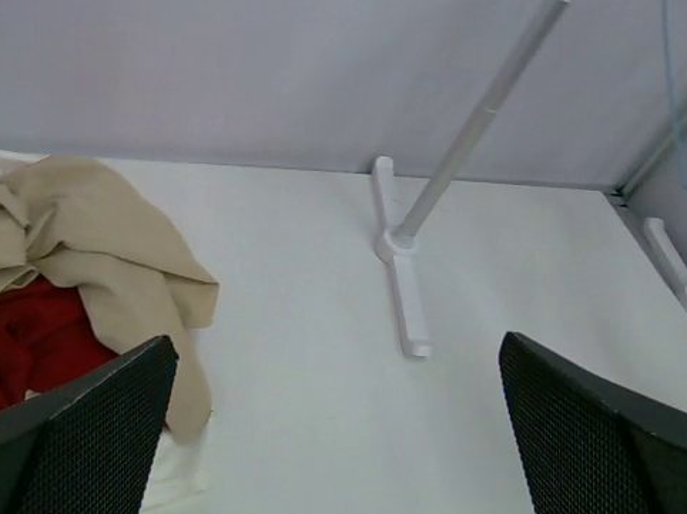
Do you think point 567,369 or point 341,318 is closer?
point 567,369

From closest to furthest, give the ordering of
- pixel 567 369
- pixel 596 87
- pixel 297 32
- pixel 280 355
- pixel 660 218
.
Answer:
pixel 567 369 < pixel 280 355 < pixel 297 32 < pixel 596 87 < pixel 660 218

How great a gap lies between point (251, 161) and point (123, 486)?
0.76 m

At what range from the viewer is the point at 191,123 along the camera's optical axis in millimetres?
769

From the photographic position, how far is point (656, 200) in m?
1.06

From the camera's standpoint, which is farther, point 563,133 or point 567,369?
point 563,133

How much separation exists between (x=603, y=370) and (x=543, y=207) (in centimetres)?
32.9

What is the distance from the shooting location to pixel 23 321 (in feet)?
1.42

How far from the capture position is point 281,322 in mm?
659

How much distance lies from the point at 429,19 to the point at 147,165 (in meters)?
0.43

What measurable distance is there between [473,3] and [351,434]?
567 mm

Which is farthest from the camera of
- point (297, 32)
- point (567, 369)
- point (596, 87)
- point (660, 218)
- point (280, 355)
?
point (660, 218)

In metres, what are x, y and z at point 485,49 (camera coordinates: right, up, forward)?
(0.200, 0.294, 0.796)

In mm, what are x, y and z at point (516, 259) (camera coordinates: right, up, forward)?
(265, -5, 854)

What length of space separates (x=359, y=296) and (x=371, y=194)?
0.684 ft

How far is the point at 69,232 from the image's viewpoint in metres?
0.45

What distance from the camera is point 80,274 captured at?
0.45 meters

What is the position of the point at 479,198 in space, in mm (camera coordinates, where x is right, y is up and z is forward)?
(227, 97, 935)

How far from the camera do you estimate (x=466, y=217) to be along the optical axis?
35.12 inches

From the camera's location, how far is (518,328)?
759 millimetres

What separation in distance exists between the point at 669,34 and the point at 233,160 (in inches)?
27.08

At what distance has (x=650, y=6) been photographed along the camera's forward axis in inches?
31.83

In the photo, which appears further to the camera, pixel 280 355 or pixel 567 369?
pixel 280 355
